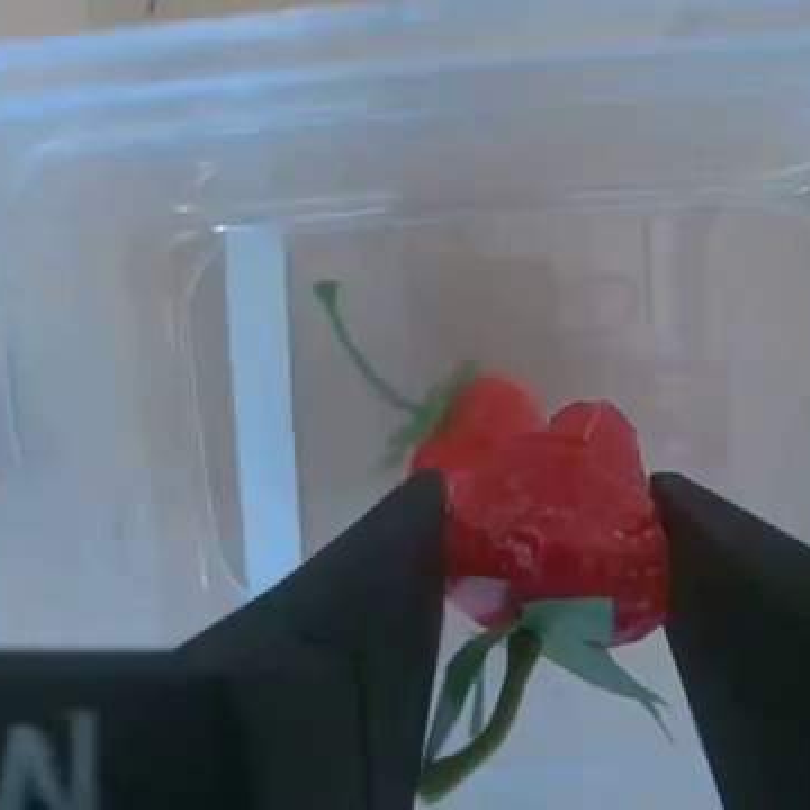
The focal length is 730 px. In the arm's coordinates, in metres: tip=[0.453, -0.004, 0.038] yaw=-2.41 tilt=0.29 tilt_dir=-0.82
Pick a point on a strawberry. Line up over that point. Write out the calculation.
Strawberry: pixel (541, 523)
Going straight down, the gripper lands at: (544, 529)
Offset right in the image ≈ -0.002 m
Offset up in the image ≈ 0.004 m
Image right, in the arm's axes = (cos(yaw), sin(yaw)) = (cos(-2.41), sin(-2.41)) = (-0.744, -0.668)
Image up, in the arm's axes = (-sin(yaw), cos(yaw)) = (0.668, -0.744)
Move = offset right × image right + offset up × image up = -0.002 × (-0.744, -0.668) + 0.004 × (0.668, -0.744) = (0.004, -0.002) m
Goal = tip + move = (0.453, -0.004) + (0.004, -0.002) = (0.457, -0.006) m
Length of the move = √(0.004² + (-0.002)²) = 0.004 m
Lined up to begin with (within 0.02 m)? 0.004 < 0.02, so yes
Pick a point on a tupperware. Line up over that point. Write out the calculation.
Tupperware: pixel (23, 183)
Going straight down, the gripper lands at: (544, 529)
Offset right in the image ≈ -0.102 m
Offset up in the image ≈ 0.061 m
Image right, in the arm's axes = (cos(yaw), sin(yaw)) = (cos(-2.41), sin(-2.41)) = (-0.744, -0.668)
Image up, in the arm's axes = (-sin(yaw), cos(yaw)) = (0.668, -0.744)
Move = offset right × image right + offset up × image up = -0.102 × (-0.744, -0.668) + 0.061 × (0.668, -0.744) = (0.117, 0.023) m
Goal = tip + move = (0.453, -0.004) + (0.117, 0.023) = (0.570, 0.019) m
Length of the move = √(0.117² + 0.023²) = 0.119 m
Lined up to begin with (within 0.02 m)? 0.119 ≥ 0.02, so no
